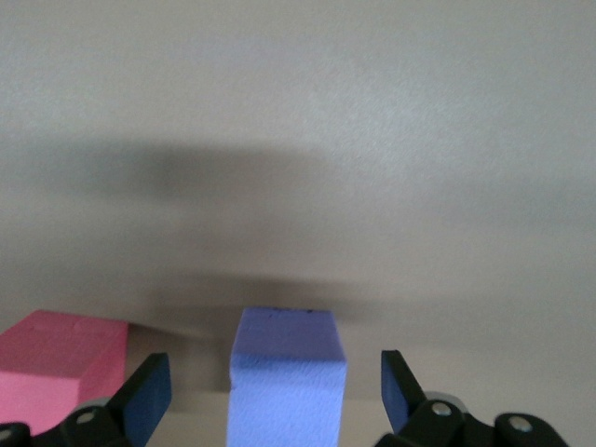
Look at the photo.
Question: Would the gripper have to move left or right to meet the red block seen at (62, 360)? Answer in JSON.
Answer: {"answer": "left"}

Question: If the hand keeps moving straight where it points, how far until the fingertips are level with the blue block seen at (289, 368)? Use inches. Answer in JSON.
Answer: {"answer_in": 0.3}

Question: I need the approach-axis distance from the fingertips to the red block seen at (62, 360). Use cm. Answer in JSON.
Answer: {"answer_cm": 2.5}

